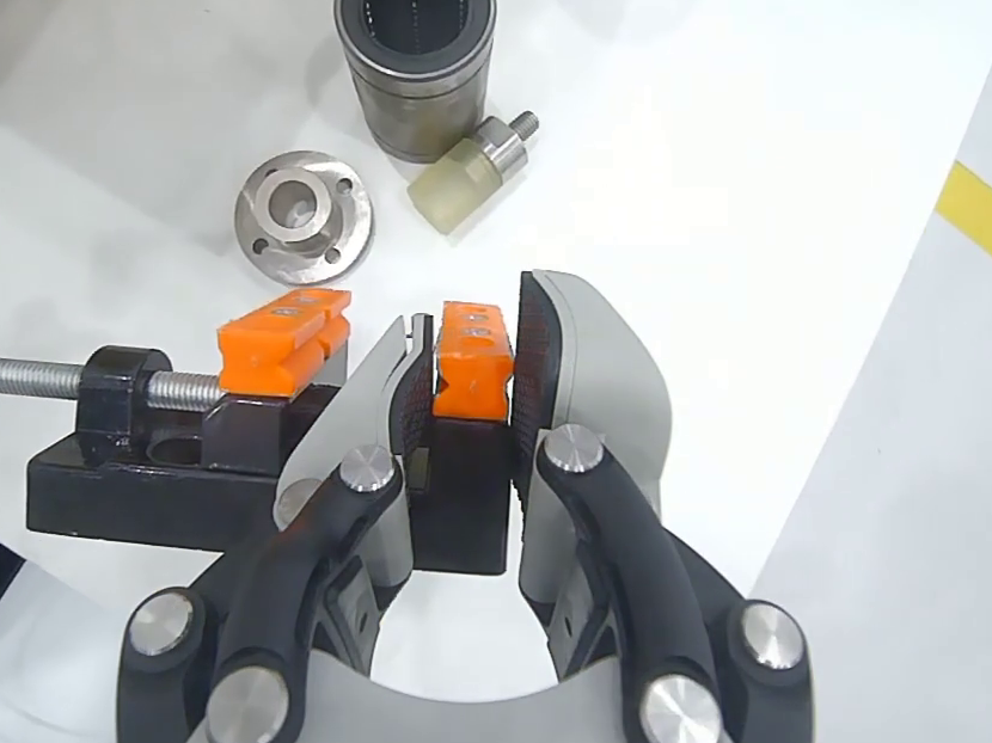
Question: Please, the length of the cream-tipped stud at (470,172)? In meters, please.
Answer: 0.063 meters.

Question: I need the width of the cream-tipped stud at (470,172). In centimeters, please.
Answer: 2.5 centimeters.

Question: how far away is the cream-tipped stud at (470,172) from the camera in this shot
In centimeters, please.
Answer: 23.1 centimeters.

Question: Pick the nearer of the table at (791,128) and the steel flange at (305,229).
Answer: The steel flange.

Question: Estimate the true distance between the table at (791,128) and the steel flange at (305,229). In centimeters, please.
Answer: 22.1 centimeters.

